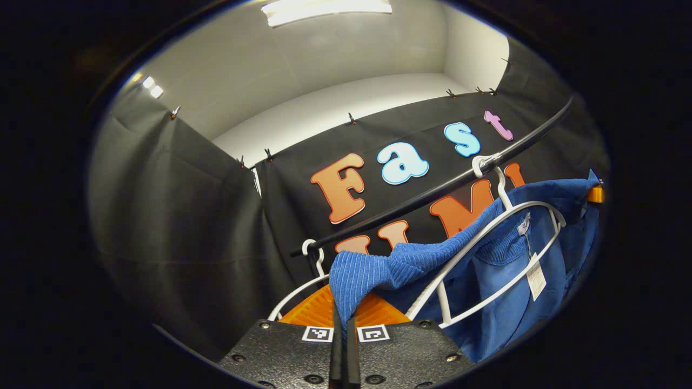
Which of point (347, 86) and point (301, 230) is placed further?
point (347, 86)

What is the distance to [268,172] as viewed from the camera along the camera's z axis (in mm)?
969

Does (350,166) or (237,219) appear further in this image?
(350,166)

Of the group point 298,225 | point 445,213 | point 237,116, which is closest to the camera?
point 445,213

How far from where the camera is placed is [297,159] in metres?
0.926

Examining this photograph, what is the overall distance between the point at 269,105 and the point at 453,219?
2.383 meters

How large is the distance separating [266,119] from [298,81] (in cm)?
68.3

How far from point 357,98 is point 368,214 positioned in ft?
5.487

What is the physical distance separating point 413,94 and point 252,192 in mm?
2013

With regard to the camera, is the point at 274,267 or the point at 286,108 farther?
the point at 286,108

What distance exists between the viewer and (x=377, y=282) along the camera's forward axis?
0.106 metres

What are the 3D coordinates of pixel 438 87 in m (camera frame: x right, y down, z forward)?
(1.214, -1.625, 1.548)

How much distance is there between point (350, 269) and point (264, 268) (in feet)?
2.201

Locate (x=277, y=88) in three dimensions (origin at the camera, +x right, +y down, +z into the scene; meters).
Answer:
(-0.823, -1.505, 1.578)

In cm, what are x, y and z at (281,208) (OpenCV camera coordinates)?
(-32.6, 6.6, 85.0)

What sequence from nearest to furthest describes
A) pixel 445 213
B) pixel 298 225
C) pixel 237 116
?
pixel 445 213 < pixel 298 225 < pixel 237 116

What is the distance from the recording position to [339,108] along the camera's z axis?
165.3 cm

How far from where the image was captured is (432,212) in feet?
2.173

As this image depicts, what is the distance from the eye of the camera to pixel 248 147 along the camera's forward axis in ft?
5.533

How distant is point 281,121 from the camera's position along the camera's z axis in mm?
1733

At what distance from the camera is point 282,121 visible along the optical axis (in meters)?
1.733

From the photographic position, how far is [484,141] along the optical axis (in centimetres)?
70.9

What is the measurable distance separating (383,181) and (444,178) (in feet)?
0.958
